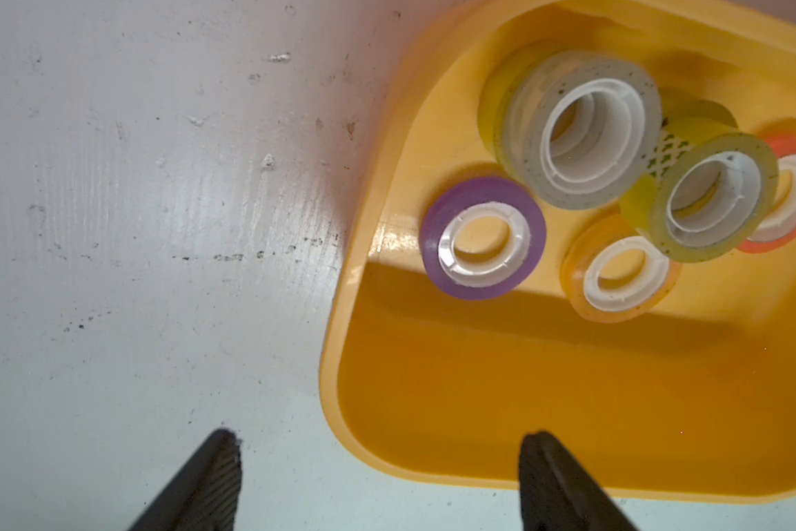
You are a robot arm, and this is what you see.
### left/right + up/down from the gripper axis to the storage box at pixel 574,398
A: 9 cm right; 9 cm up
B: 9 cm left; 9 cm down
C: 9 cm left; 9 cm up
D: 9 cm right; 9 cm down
D

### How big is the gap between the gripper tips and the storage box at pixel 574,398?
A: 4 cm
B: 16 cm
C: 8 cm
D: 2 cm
B

